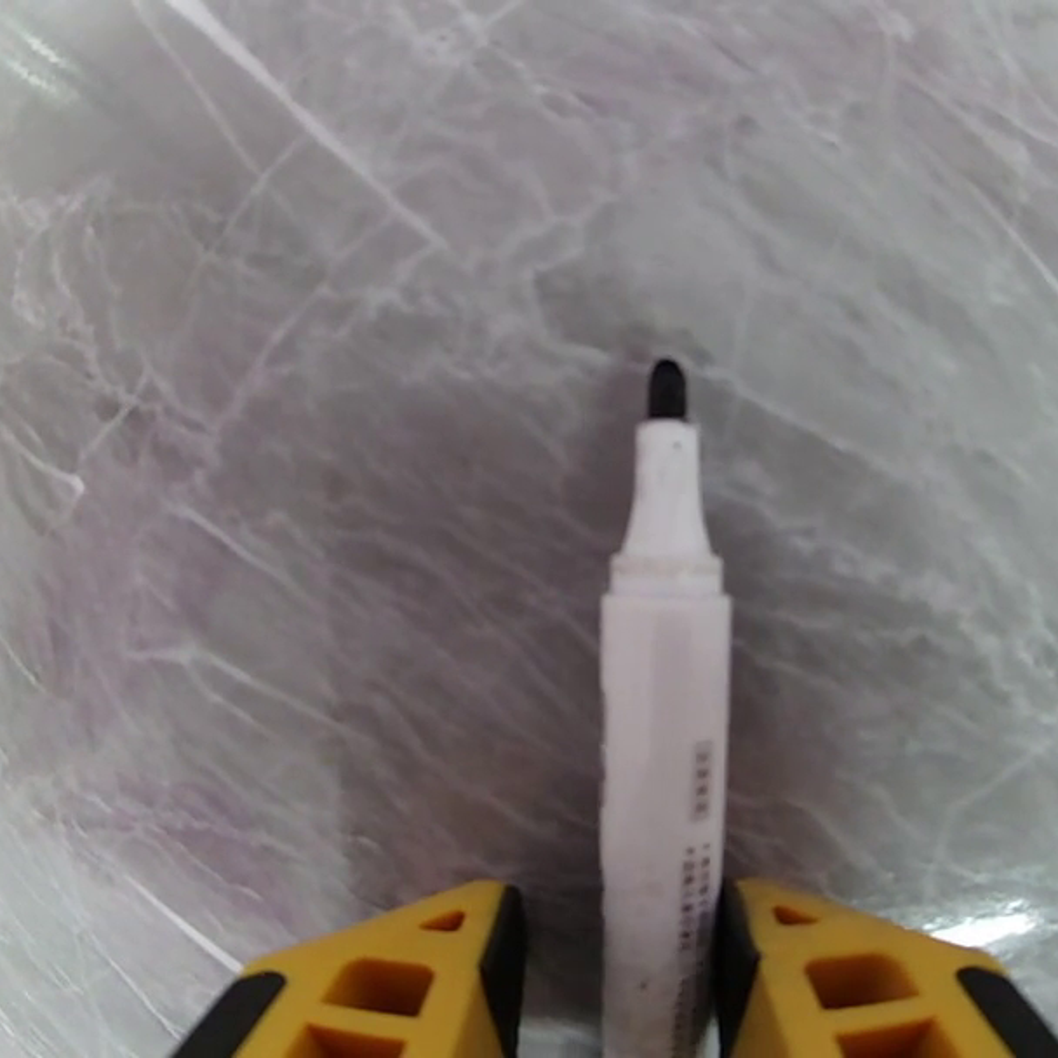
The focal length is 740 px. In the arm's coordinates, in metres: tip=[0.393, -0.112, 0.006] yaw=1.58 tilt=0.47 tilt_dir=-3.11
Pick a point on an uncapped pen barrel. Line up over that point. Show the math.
Uncapped pen barrel: pixel (663, 695)
Spot straight below the gripper: (644, 909)
Gap right in the picture ≈ 0.001 m
Gap up in the picture ≈ 0.033 m
Picture right, in the arm's axes = (cos(yaw), sin(yaw)) = (cos(1.58), sin(1.58)) = (-0.009, 1.000)
Picture up, in the arm's axes = (-sin(yaw), cos(yaw)) = (-1.000, -0.009)
Move = gap right × picture right + gap up × picture up = 0.001 × (-0.009, 1.000) + 0.033 × (-1.000, -0.009) = (-0.033, 0.001) m
Goal = tip + move = (0.393, -0.112) + (-0.033, 0.001) = (0.360, -0.111) m
Length of the move = √((-0.033)² + 0.001²) = 0.033 m
Lined up already (within 0.02 m)? 0.033 ≥ 0.02, so no
